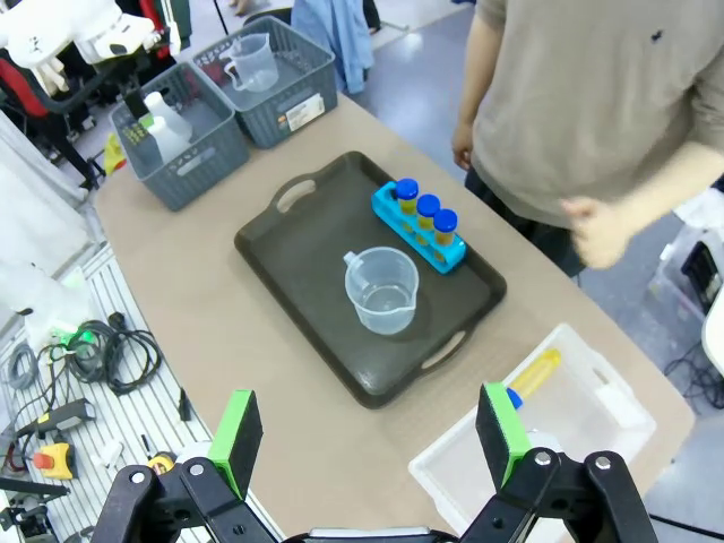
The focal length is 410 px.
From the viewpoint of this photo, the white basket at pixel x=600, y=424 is 51.5 centimetres away.
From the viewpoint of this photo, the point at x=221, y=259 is 71.3 centimetres away.
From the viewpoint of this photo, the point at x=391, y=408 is 57.4 centimetres away.
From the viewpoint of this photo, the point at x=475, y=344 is 59.8 centimetres away.
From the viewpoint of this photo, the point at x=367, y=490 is 53.0 centimetres away.
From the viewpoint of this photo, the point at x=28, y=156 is 153.9 centimetres away.
